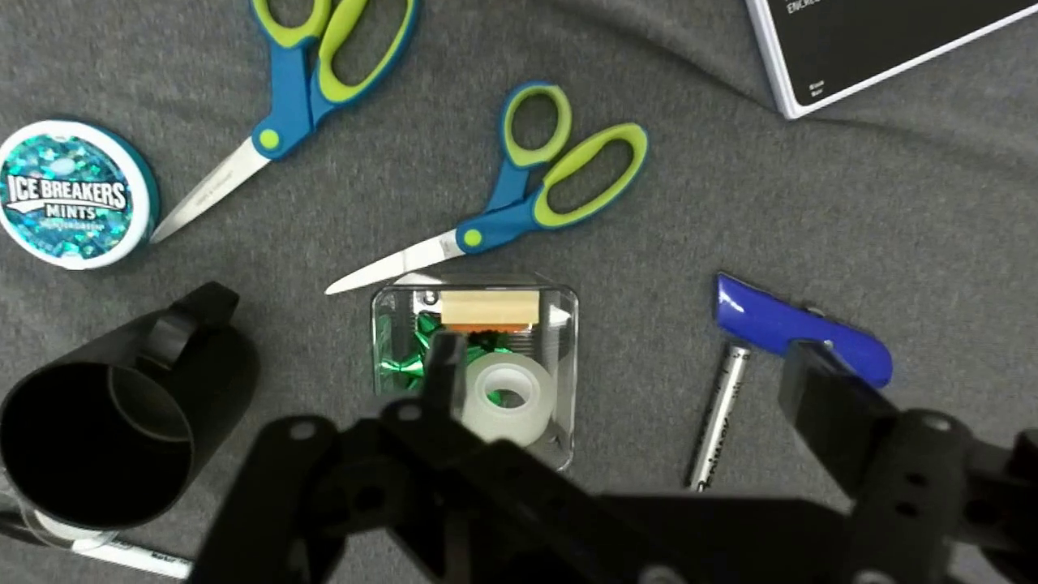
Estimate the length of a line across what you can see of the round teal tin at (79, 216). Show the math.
Real size ~ 7.7 cm
Edge pixels: (79, 122), (79, 269)
Apparent size = 269 - 122 = 147 px
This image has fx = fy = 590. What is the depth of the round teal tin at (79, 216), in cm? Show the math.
Depth = focal length * real size / apparent size = 590 * 7.7 / 147 = 30.9 cm
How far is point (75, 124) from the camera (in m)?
0.305
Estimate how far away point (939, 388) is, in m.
0.406
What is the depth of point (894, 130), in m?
0.358
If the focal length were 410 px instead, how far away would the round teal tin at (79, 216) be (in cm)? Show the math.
Depth = focal length * real size / apparent size = 410 * 7.7 / 147 = 21.5 cm
